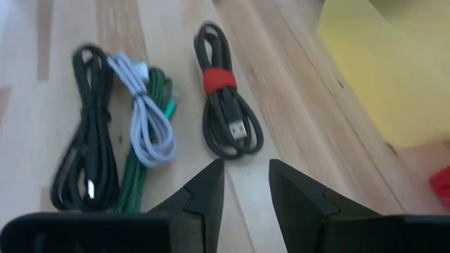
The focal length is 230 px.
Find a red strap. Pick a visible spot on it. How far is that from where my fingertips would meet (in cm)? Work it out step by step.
Where the fingertips would meet: at (247, 166), depth ≈ 10.9 cm
Red strap: at (219, 79), depth ≈ 18.9 cm
Forward = object depth - fingertip depth = 18.9 - 10.9 = 8.0 cm
Right of the fingertips ≈ -1.6 cm
Down from the fingertips ≈ -5.8 cm
Straight-line distance = √(forward² + right² + down²) = √(8.0² + (-1.6)² + (-5.8)²) = 10.0 cm
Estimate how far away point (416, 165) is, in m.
0.196
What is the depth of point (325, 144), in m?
0.199
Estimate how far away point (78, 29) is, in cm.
24.0
